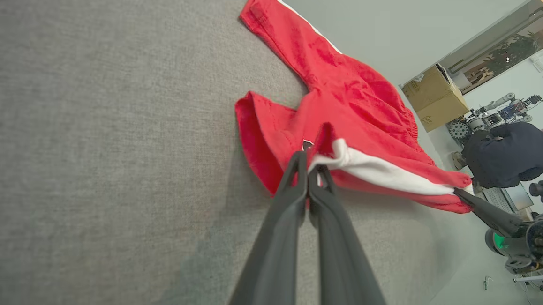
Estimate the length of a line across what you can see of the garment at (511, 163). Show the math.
True size ≈ 47.9 cm
Endpoints: (502, 125), (517, 184)
Apparent size = √((517 − 502)² + (184 − 125)²) = 61 px
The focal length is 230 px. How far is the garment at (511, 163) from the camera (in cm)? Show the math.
Depth = focal length × true size / apparent size = 230 × 47.9 / 61 = 180.6 cm
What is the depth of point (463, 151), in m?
1.934
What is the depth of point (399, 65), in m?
1.008
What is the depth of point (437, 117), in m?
1.219
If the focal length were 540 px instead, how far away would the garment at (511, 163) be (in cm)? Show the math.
Depth = focal length × true size / apparent size = 540 × 47.9 / 61 = 424.0 cm
